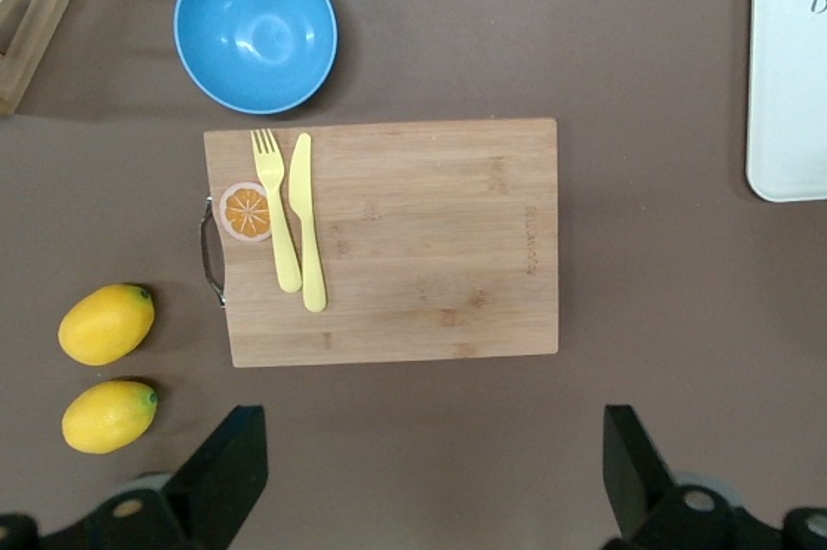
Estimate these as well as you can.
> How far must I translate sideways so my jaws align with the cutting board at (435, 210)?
Left: 2.5 centimetres
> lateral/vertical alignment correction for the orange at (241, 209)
Left: 20.8 centimetres, then up: 2.2 centimetres
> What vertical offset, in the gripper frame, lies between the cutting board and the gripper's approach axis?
Up: 2.0 centimetres
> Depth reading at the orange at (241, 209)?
54.1 centimetres
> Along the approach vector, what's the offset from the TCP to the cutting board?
38.9 centimetres
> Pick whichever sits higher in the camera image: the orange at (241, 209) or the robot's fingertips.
The orange at (241, 209)
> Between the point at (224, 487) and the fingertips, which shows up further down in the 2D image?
The point at (224, 487)
